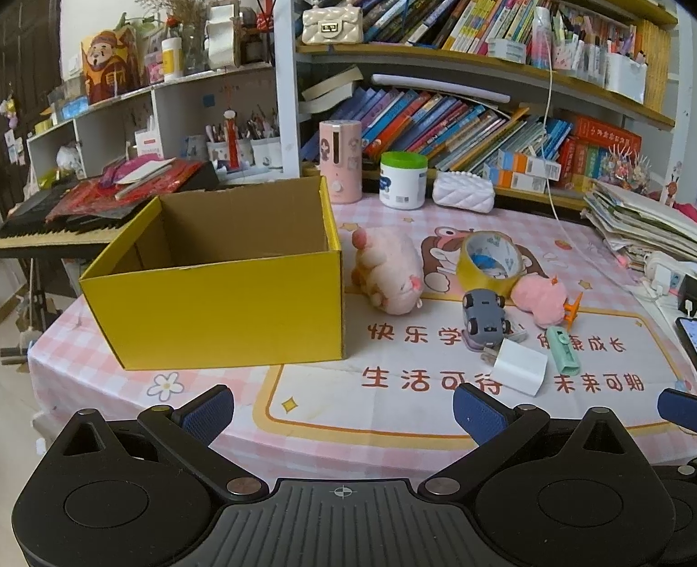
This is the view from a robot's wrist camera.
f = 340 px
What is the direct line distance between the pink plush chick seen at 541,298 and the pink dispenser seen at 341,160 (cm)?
43.3 cm.
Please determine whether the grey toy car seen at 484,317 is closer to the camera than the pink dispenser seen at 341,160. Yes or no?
Yes.
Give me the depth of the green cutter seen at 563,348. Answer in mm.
307 mm.
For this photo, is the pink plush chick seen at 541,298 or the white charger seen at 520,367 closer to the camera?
The white charger.
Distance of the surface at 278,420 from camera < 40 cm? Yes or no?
Yes.
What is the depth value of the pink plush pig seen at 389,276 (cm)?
35.3 cm.
